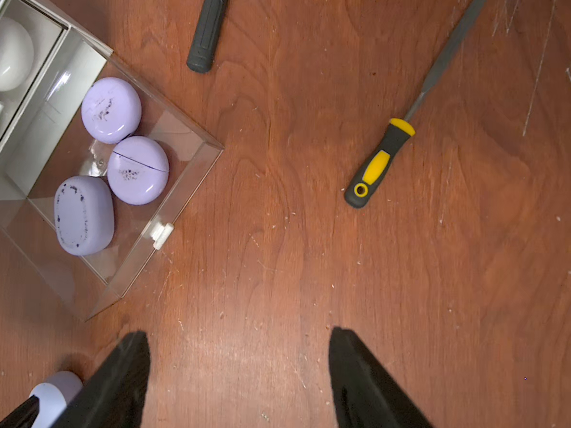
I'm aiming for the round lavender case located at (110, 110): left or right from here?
Left.
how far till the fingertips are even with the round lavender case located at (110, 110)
0.183 metres.
